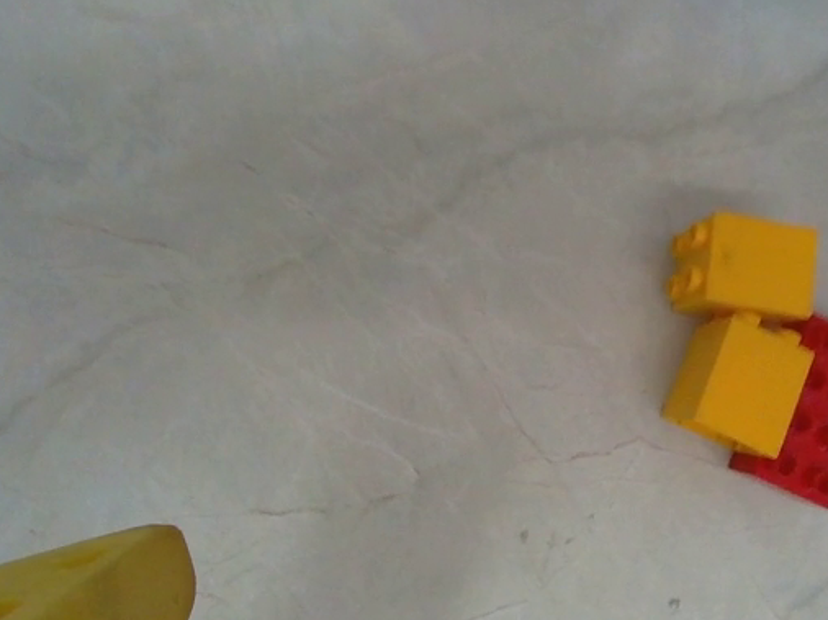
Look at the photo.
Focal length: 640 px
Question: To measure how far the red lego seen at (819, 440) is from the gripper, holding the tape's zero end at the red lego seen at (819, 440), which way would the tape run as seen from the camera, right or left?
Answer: left

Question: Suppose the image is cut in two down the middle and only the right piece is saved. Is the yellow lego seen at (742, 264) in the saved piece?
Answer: yes

